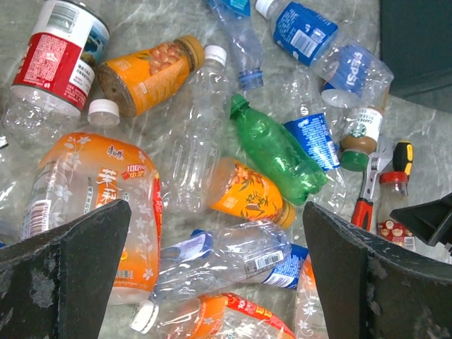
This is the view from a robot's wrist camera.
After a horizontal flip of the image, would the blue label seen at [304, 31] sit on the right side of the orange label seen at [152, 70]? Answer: no
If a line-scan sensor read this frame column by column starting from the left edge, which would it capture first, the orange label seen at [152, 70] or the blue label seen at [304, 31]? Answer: the orange label
